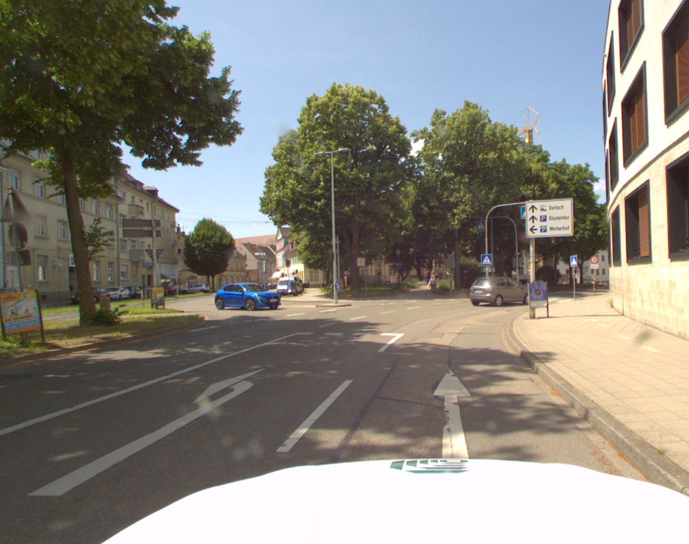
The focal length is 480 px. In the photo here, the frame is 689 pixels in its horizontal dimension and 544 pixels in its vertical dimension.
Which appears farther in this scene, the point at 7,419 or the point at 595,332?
the point at 595,332

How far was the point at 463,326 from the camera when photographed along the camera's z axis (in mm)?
15208

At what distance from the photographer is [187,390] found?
7.24 metres

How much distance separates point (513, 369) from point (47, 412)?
21.2 ft

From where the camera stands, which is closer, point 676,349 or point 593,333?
point 676,349

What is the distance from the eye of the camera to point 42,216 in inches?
1886

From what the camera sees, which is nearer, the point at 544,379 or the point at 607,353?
the point at 544,379

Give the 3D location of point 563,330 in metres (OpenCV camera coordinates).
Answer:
(5.71, 1.51, 11.65)

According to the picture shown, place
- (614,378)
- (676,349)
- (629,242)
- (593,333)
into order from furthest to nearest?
(629,242) → (593,333) → (676,349) → (614,378)

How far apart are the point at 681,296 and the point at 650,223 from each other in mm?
2695

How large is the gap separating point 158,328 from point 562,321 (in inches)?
484

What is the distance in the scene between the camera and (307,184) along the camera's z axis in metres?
37.1

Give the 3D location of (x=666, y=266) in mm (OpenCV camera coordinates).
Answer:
(7435, -131, 9984)

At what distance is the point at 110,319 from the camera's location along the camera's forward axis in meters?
16.7

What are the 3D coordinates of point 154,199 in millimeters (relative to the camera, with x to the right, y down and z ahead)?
(-27478, -10679, 77532)

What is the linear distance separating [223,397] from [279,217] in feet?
107

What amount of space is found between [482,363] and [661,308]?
559 centimetres

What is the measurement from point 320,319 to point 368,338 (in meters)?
6.88

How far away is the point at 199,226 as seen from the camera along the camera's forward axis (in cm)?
8467

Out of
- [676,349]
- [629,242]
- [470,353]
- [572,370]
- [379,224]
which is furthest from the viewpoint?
[379,224]

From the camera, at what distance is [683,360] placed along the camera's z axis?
6.64m

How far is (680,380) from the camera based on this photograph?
5459 millimetres

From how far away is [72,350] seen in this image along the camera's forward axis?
11721 millimetres
